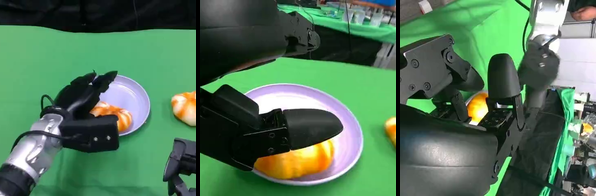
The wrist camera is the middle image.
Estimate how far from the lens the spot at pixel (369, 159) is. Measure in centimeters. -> It's about 22.5 cm away.
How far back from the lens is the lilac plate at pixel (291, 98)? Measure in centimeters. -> About 30.3 cm.
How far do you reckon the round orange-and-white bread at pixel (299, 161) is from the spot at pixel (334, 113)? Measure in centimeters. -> My estimate is 13.8 cm.
